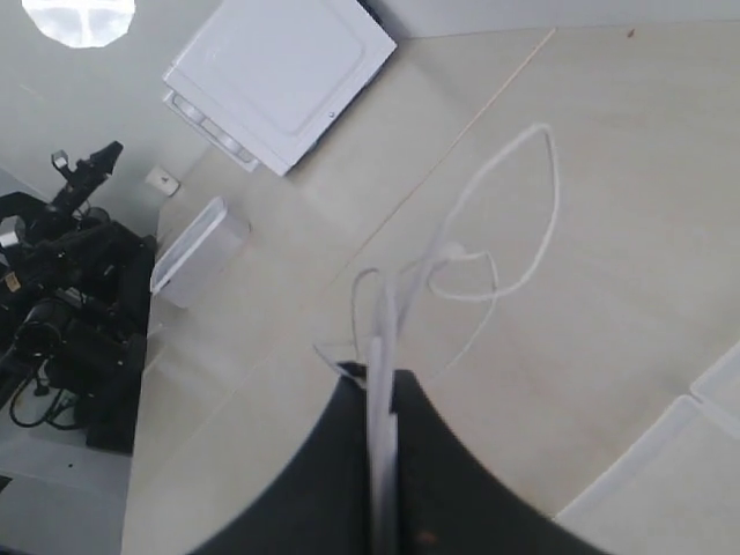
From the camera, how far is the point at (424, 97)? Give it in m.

0.768 metres

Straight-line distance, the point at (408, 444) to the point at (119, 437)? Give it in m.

1.230 metres

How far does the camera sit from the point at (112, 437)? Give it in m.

1.153 metres

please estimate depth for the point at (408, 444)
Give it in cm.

8.6 centimetres

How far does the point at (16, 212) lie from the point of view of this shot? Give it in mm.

1432 millimetres

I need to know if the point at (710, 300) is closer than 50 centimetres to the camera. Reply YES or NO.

YES

